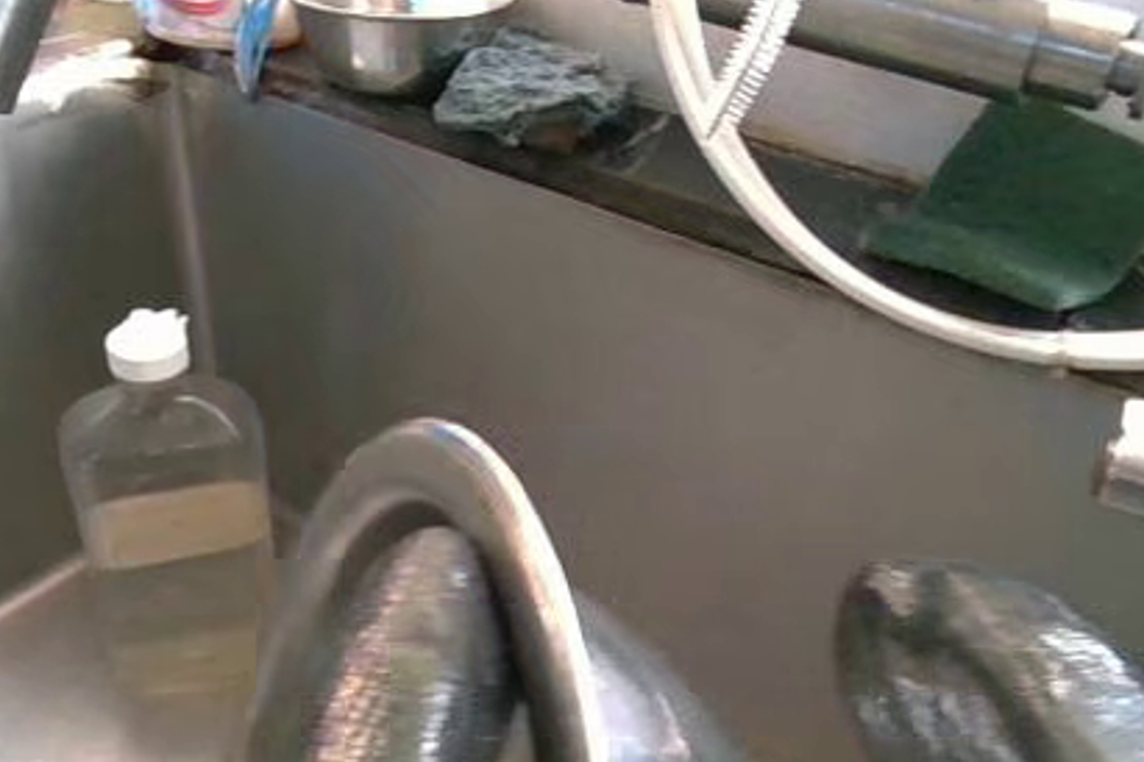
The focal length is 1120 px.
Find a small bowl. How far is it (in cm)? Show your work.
Location: (391, 29)
Endpoints: (304, 30), (488, 30)
Size in pixels = 488 - 304 = 184 px
Real size ≈ 7.0 cm
Distance = focal length × real size / size in pixels = 1120 × 7.0 / 184 = 42.6 cm
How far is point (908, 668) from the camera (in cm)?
8.3
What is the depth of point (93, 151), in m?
0.461
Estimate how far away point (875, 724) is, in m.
0.088
